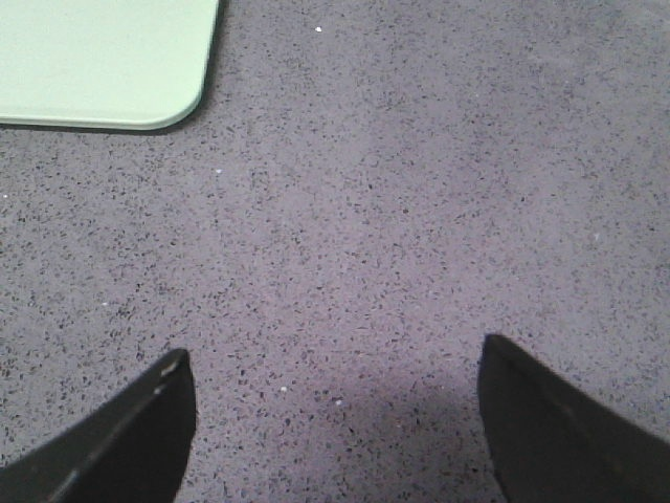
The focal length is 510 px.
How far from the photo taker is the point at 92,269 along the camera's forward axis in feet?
0.913

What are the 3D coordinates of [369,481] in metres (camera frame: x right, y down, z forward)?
(0.017, 0.109, 0.233)

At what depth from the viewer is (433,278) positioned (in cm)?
28.4

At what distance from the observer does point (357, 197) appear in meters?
0.308

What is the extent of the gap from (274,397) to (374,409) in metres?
0.048

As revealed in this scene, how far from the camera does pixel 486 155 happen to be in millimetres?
328

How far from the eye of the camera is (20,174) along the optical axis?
1.003 ft

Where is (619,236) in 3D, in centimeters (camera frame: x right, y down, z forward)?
(16.7, -0.2, 30.3)

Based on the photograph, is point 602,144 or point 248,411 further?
point 602,144

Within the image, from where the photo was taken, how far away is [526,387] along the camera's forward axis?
90 millimetres

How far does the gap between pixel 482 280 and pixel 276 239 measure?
11.6 cm

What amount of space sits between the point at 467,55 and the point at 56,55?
0.284 m

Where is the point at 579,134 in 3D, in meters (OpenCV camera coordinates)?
(0.162, -0.068, 0.340)

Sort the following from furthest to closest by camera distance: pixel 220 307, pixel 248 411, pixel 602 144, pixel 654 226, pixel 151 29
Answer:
pixel 151 29, pixel 602 144, pixel 654 226, pixel 220 307, pixel 248 411

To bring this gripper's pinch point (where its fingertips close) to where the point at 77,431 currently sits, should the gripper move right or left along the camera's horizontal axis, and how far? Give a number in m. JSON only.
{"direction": "left", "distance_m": 0.042}

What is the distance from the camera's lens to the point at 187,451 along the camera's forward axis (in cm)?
10.6

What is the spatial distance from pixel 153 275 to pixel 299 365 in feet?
0.307

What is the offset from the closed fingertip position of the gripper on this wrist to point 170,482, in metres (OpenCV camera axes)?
(-0.033, 0.013, -0.020)

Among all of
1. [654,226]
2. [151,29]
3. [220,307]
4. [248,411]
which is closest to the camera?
[248,411]

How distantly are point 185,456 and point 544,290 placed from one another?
0.232 m

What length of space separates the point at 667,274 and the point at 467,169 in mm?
125

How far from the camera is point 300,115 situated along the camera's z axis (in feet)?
1.108

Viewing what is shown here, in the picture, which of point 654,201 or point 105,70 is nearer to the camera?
point 654,201

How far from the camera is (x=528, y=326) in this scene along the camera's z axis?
0.273 m

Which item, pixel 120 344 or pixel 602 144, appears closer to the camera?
pixel 120 344

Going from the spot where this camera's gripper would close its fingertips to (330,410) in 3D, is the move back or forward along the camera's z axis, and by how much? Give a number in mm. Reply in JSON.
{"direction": "forward", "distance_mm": 131}

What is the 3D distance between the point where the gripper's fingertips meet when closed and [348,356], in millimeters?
147
